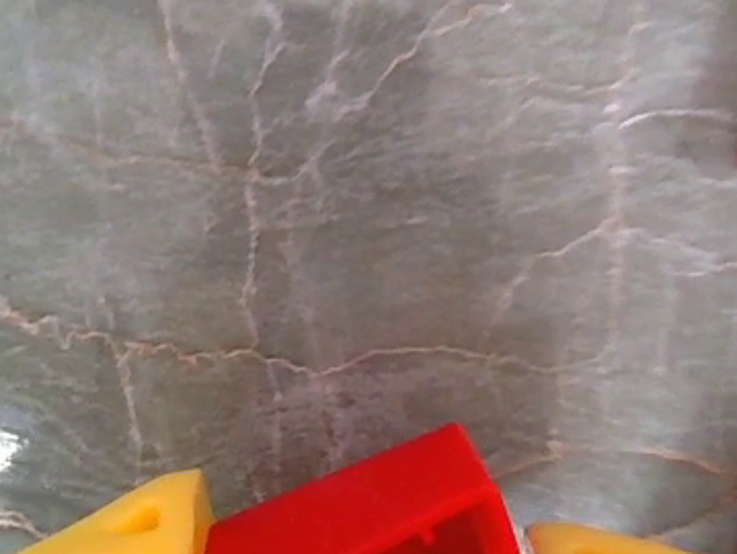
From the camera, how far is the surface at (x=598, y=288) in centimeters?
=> Estimated at 10.3 cm.
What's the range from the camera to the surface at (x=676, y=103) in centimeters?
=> Approximately 9.9 cm.
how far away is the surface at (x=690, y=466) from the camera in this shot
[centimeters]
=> It's about 11.0 cm away.
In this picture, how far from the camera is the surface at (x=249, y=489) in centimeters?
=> I'd say 10.5 cm.
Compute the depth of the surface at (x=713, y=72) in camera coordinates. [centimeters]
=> I'd say 9.9 cm.
